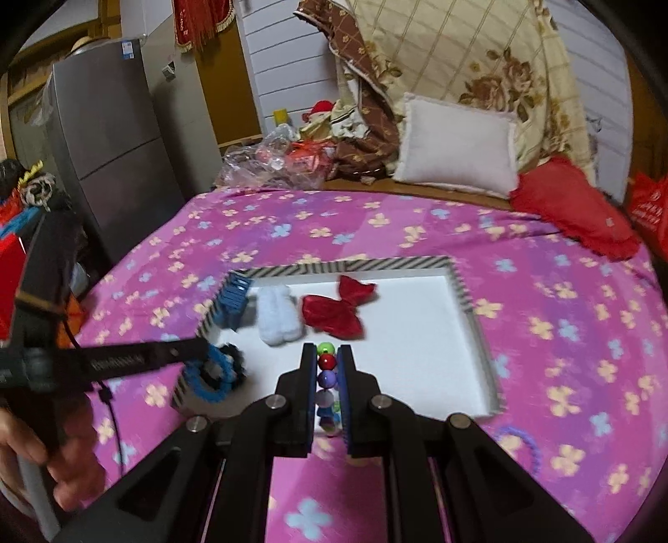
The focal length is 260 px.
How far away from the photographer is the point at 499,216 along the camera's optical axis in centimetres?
42.3

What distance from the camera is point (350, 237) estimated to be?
46.4cm

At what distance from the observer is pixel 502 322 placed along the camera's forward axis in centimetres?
26.5

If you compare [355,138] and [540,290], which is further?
[355,138]

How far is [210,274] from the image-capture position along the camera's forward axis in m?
0.45

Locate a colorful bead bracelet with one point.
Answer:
[326, 364]

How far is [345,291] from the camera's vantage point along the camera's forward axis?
32.9 centimetres

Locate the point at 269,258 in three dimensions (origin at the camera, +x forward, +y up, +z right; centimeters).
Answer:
(45.6, 5.0, -9.5)

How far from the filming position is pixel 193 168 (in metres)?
1.47

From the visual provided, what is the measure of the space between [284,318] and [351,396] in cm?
21.2

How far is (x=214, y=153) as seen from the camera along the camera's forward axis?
4.380 ft

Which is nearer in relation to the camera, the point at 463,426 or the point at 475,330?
the point at 463,426

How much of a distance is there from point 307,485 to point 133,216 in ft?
4.62

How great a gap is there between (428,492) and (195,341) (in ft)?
0.61

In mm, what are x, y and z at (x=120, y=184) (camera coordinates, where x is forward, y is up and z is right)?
(900, 504, -1006)

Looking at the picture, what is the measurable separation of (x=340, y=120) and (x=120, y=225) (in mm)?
1145

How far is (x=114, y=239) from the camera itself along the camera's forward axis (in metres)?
0.96

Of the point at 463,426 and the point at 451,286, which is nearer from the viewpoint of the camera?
the point at 463,426
